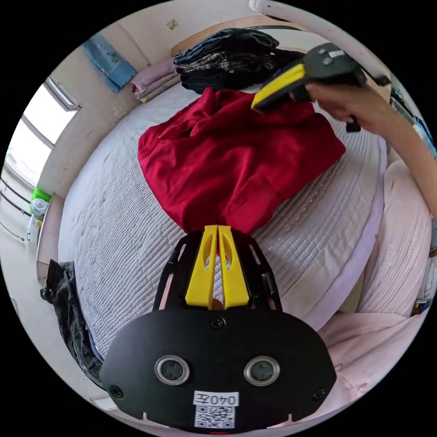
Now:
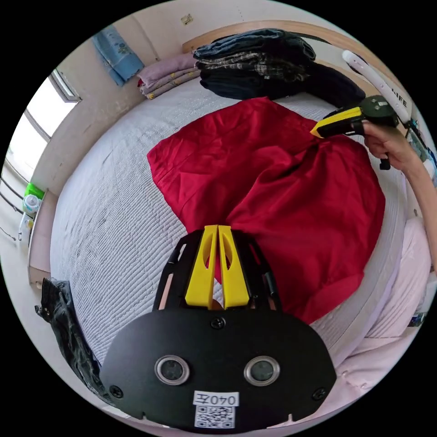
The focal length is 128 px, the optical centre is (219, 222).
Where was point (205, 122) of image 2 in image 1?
[177, 116]
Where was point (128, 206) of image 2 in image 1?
[121, 184]
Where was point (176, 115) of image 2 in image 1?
[162, 115]
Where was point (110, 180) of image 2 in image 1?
[110, 171]
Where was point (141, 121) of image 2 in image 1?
[135, 123]
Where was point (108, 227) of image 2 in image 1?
[106, 203]
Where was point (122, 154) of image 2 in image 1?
[119, 151]
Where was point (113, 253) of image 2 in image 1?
[107, 219]
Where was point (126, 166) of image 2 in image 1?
[122, 159]
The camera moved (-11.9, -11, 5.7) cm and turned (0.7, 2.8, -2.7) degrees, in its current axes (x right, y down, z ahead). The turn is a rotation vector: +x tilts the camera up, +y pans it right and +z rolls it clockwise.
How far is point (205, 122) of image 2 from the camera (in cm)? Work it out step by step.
In image 1: (177, 116)
Lens distortion: too large to triangulate
Depth ≈ 31.6 cm
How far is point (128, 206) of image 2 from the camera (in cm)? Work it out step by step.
In image 1: (121, 184)
Lens distortion: too large to triangulate
Depth ≈ 31.5 cm
